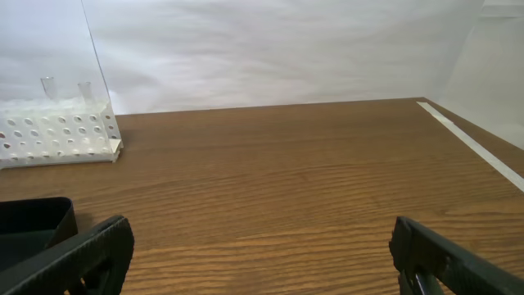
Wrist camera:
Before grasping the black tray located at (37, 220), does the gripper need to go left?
Yes.

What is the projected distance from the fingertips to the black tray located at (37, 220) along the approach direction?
Approx. 124 mm.

